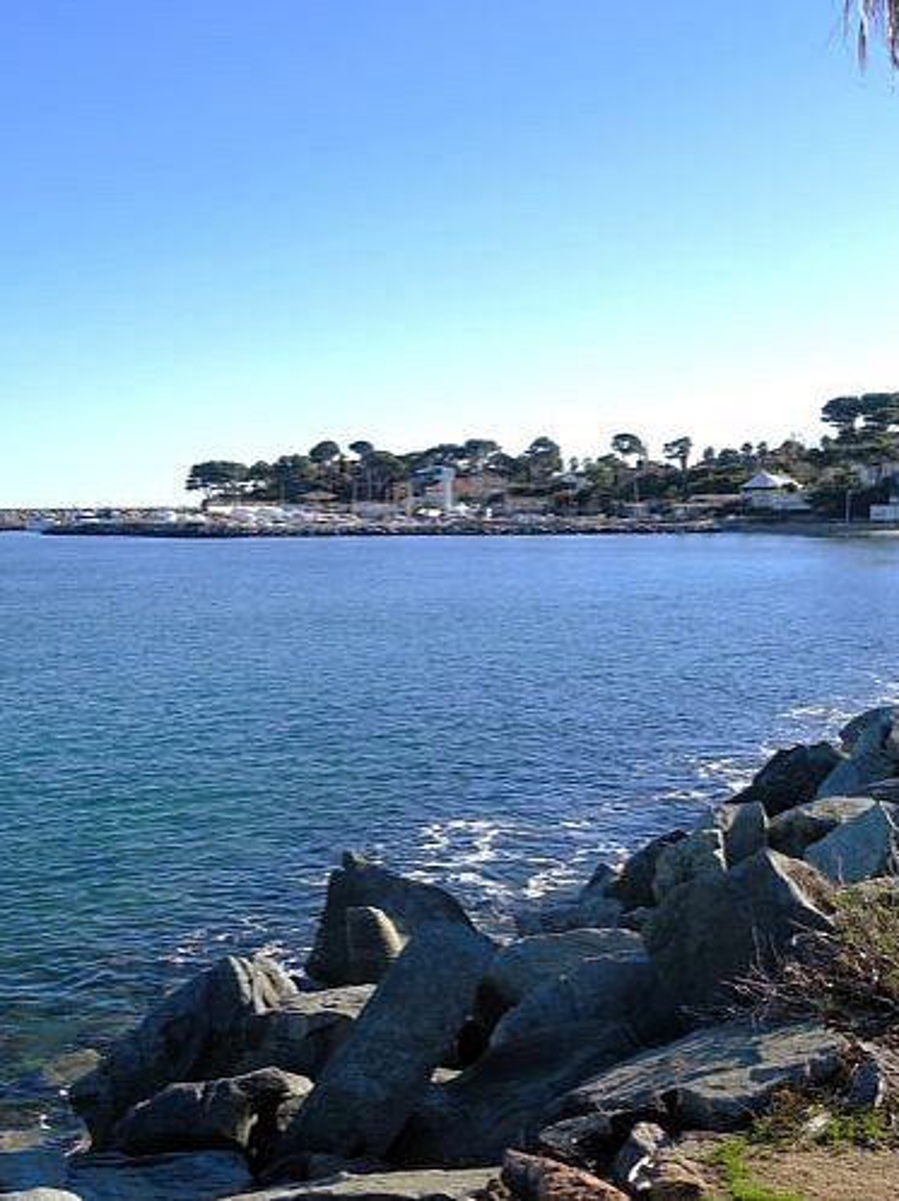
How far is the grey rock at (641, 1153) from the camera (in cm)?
543.4
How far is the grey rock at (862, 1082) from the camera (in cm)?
580.1
